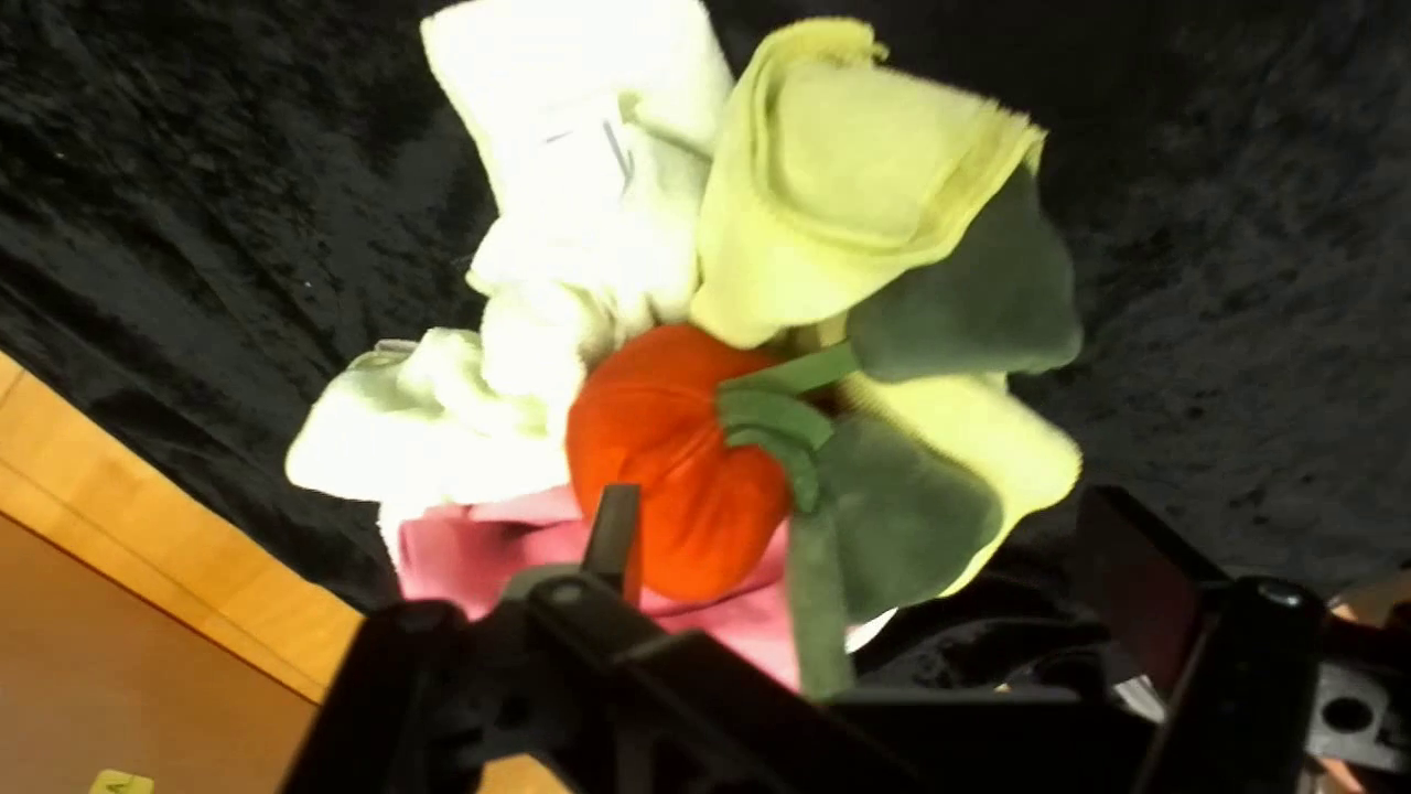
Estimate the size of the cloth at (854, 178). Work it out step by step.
Actual span ≈ 8.4 cm
Endpoints: (758, 344), (913, 77)
Span in the image = √((913 - 758)² + (344 - 77)²) = 309 px
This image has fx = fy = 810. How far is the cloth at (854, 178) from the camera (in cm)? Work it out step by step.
Distance from the camera = focal length · actual span / span in the image = 810 · 8.4 / 309 = 22.0 cm
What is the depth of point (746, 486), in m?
0.23
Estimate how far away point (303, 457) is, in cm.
33.1
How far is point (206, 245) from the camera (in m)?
0.34
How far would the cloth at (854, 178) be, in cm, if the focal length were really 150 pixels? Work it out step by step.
Distance from the camera = focal length · actual span / span in the image = 150 · 8.4 / 309 = 4.1 cm
